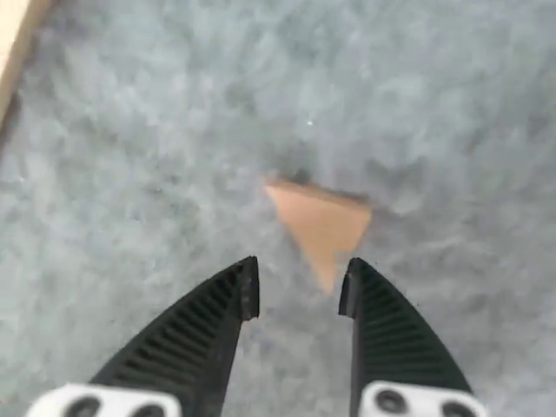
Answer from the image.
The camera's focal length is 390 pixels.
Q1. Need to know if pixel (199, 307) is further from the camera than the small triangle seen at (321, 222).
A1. no

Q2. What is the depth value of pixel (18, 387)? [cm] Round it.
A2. 17 centimeters

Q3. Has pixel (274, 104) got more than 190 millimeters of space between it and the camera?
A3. no

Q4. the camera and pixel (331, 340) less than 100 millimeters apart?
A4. no

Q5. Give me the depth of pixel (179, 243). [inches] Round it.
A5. 5 inches

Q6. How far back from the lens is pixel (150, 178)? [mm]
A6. 127 millimeters

